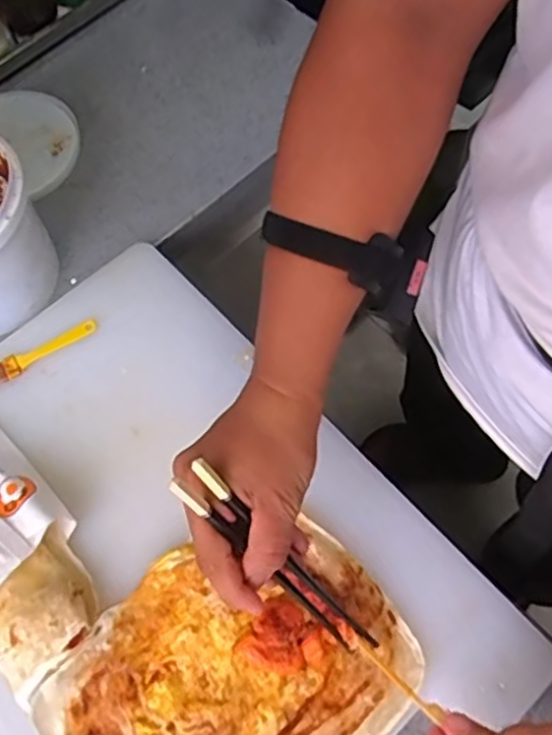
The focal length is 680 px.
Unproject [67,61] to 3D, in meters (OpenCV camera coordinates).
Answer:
(-0.260, -0.383, 0.823)

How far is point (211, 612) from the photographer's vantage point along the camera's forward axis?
547 mm

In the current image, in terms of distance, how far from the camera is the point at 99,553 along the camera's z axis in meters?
0.582

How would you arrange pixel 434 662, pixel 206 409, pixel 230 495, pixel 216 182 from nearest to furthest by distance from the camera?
1. pixel 230 495
2. pixel 434 662
3. pixel 206 409
4. pixel 216 182

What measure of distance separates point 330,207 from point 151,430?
0.298 meters

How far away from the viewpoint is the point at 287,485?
0.433 m

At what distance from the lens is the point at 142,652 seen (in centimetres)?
54.0

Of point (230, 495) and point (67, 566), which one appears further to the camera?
point (67, 566)

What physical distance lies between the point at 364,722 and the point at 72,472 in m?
0.305

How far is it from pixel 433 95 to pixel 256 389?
210 millimetres

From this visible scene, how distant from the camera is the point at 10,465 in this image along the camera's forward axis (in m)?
0.591

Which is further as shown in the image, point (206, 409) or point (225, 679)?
point (206, 409)

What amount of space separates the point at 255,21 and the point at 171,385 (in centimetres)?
50.2

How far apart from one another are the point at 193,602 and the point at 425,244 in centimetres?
33.1

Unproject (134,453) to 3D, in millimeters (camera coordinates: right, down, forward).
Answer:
(-125, 74, 607)

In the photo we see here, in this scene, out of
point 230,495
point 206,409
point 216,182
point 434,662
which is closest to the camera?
point 230,495

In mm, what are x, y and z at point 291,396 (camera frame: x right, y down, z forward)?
(10, 17, 434)

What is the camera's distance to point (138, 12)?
0.853m

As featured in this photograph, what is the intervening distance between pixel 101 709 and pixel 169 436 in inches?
8.52

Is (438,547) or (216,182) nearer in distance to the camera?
(438,547)

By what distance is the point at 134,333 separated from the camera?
65.9 cm

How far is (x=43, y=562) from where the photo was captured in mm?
558

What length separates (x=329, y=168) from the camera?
1.293 ft
